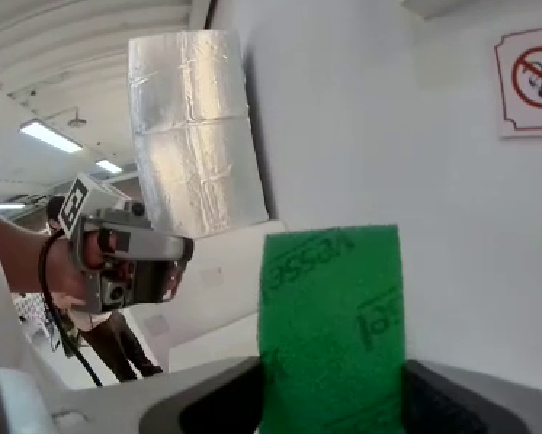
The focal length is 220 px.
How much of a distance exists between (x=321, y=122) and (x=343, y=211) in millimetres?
197

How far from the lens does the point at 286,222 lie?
27.55 inches

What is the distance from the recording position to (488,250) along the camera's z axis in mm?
174

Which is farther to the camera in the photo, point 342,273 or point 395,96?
point 395,96

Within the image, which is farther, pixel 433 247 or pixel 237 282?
pixel 237 282

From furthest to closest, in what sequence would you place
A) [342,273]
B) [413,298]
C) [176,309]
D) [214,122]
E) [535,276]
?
[214,122], [176,309], [413,298], [535,276], [342,273]

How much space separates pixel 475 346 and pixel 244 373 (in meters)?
0.335

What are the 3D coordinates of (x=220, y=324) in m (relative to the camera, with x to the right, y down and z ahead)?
(-0.165, 0.316, 0.629)

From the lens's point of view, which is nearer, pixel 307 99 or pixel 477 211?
pixel 477 211

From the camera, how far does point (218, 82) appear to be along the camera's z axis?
2.305ft

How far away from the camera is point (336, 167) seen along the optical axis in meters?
0.436

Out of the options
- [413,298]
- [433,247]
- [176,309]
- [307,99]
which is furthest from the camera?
[176,309]

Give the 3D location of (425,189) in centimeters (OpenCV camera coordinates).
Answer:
(20.8, -4.5, 25.5)

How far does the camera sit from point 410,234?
28.9 centimetres

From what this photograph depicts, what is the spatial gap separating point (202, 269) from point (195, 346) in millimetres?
210

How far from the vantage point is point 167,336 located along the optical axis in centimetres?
58.2

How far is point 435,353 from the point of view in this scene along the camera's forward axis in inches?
9.96

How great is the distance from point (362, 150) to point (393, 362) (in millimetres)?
359

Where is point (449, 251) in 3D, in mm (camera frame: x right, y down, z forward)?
(237, 42, 228)

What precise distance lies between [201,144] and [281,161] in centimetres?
25.9

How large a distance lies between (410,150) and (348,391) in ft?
1.021

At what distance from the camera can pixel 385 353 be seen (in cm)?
7.1

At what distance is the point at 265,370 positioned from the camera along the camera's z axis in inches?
3.36
